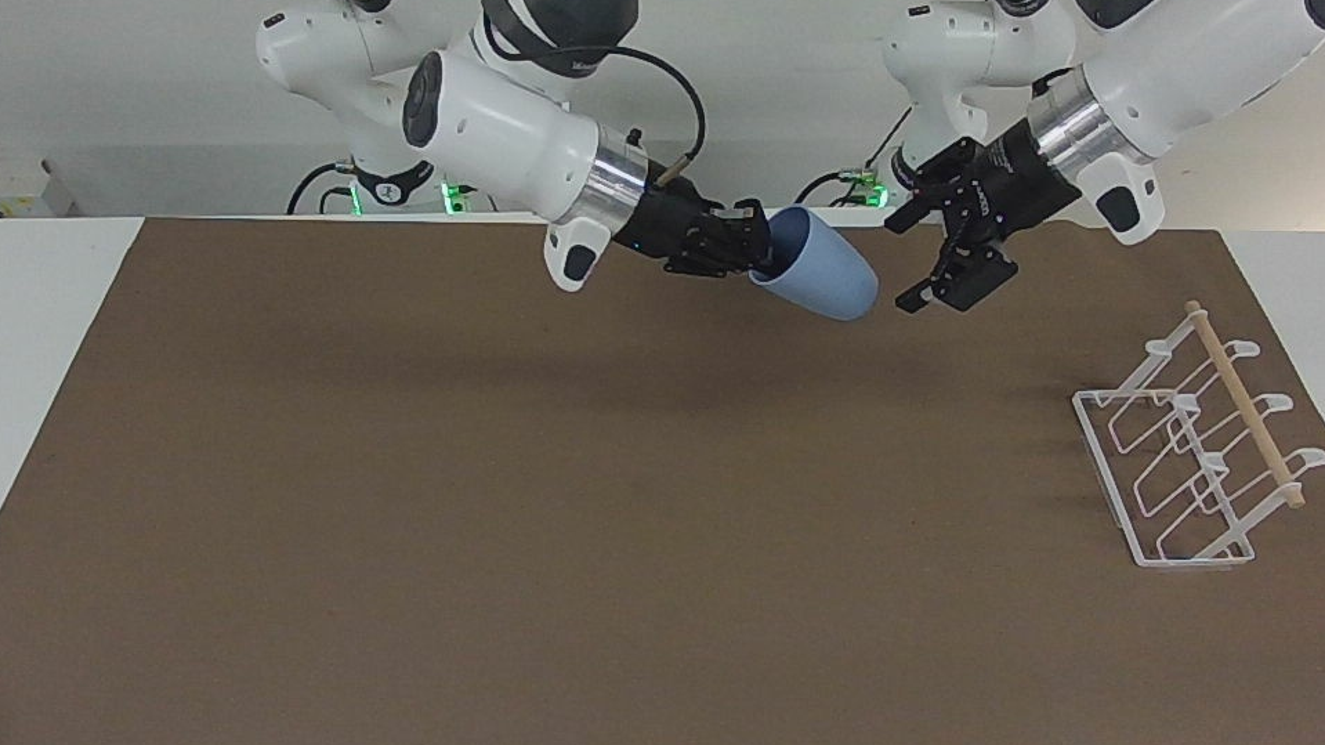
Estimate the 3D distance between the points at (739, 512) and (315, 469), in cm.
49.7
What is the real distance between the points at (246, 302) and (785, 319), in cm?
72.3
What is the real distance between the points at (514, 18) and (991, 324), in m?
0.78
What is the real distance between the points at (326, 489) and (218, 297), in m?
0.35
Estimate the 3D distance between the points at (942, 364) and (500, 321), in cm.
58.1
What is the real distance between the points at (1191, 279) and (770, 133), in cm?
95.0
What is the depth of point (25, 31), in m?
1.62
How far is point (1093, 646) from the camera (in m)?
0.88
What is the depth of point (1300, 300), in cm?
118.5
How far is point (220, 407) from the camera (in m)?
1.04
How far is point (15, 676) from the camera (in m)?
0.85
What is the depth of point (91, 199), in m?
1.95
